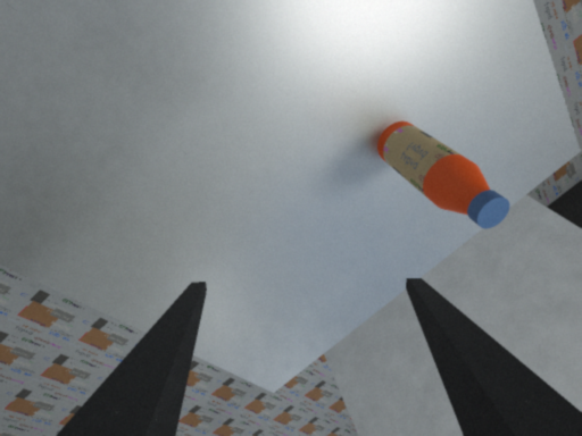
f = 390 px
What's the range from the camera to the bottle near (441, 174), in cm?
34.8
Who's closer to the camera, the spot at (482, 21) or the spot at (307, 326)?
spot at (482, 21)
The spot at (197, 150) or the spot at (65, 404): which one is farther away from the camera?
spot at (65, 404)
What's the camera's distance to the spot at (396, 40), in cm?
38.9
